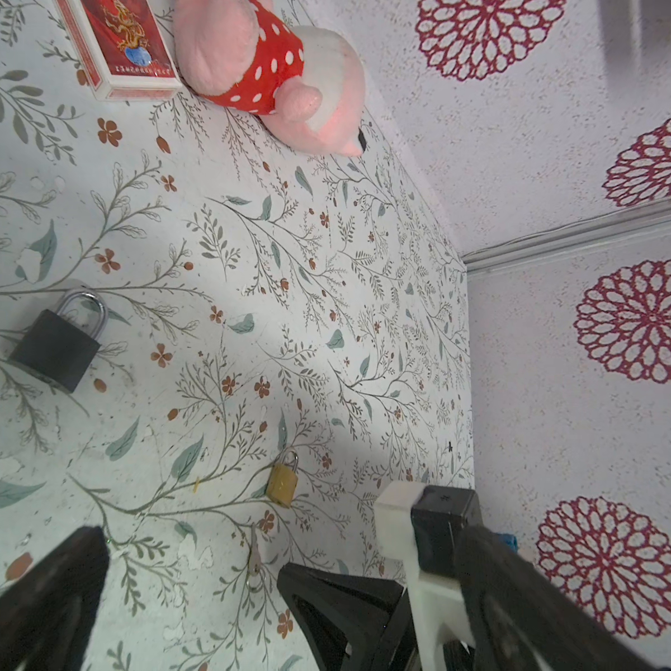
> The padlock at (54, 353): how long?
About 5.1 cm.
